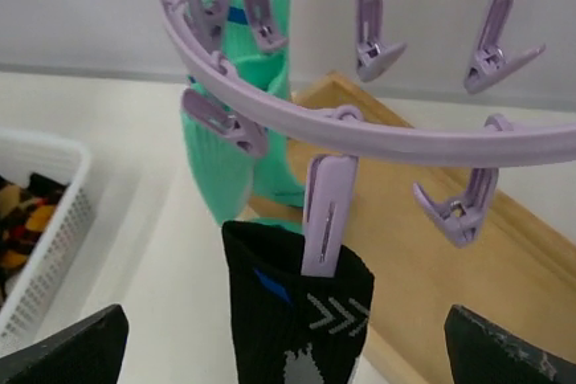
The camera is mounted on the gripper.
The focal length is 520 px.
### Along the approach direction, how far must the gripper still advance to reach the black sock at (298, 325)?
29 millimeters from the fingertips.

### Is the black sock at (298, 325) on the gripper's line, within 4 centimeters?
no

